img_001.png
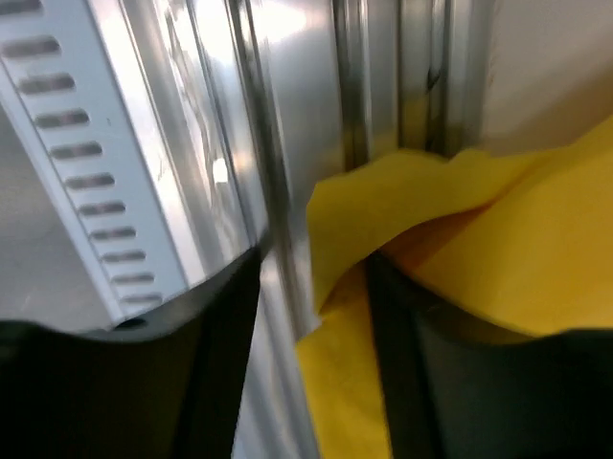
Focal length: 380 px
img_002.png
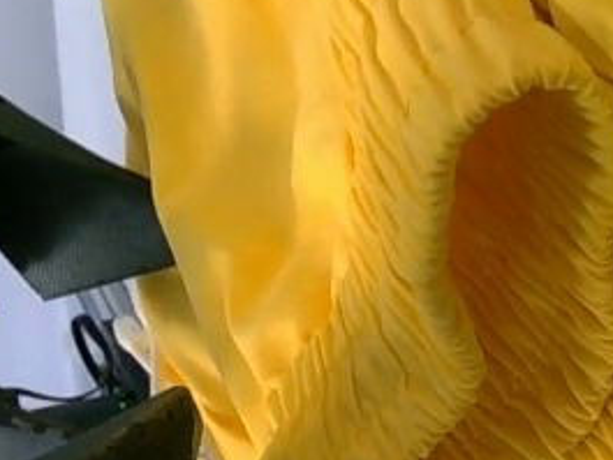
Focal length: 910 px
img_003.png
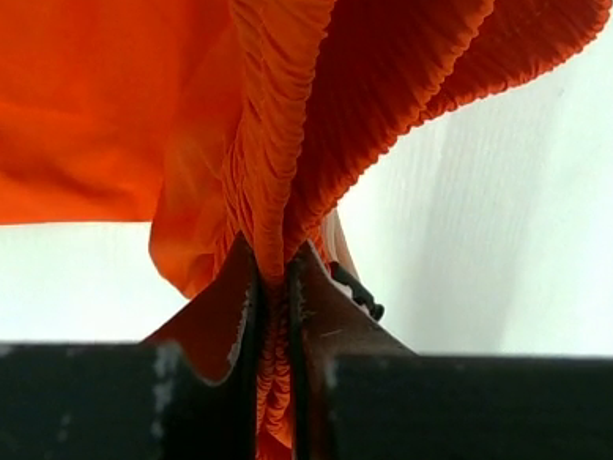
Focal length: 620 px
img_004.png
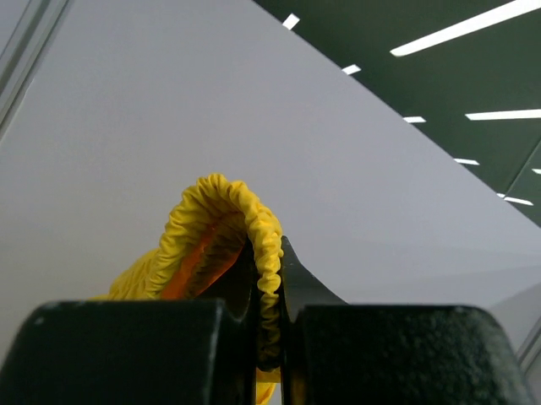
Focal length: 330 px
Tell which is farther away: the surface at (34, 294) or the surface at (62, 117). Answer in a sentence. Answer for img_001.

I'd go with the surface at (34, 294).

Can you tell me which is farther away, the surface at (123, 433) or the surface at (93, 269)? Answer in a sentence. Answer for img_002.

It would be the surface at (93, 269).

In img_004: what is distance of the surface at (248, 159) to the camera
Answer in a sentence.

It's roughly 59 centimetres from the lens.

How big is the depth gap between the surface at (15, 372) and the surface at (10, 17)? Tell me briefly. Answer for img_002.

11 centimetres.

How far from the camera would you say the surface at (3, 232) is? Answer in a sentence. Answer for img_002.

I'd say 30 centimetres.

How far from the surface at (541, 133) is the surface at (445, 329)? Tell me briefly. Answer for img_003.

~17 centimetres

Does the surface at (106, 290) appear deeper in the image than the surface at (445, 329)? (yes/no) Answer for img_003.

No

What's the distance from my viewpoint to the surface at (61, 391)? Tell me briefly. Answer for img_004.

3 centimetres or so.

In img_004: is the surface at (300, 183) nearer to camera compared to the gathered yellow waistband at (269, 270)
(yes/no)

No

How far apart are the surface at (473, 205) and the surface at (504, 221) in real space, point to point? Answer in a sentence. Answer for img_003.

It comes to 3 centimetres.

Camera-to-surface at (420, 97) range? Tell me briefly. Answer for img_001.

Close to 14 centimetres.

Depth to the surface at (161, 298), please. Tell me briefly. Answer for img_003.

42 centimetres, roughly.

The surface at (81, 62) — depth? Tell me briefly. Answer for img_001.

Around 13 centimetres.

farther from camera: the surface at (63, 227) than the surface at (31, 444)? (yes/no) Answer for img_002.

Yes

